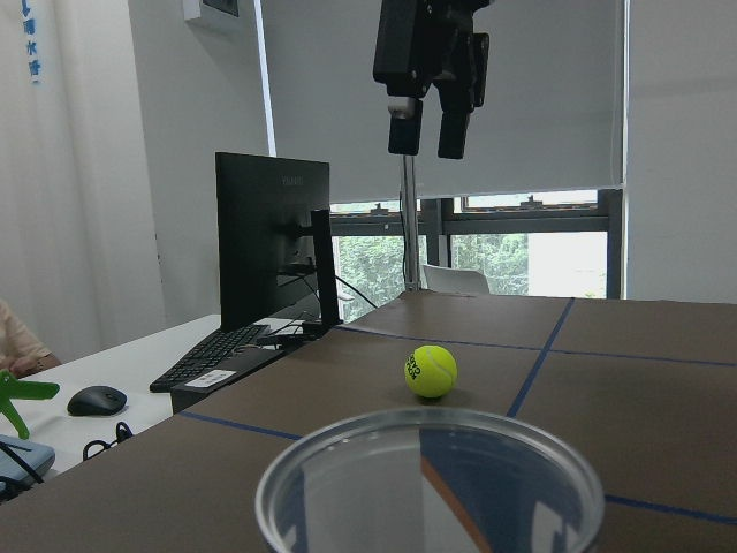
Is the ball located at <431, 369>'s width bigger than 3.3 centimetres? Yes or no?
yes
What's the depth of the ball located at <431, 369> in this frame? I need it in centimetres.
around 67.1 centimetres
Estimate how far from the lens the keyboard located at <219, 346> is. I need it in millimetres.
around 1272 millimetres
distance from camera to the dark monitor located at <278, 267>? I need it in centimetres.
around 110.2 centimetres
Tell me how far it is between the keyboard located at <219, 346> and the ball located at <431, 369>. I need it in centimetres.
around 74.2 centimetres
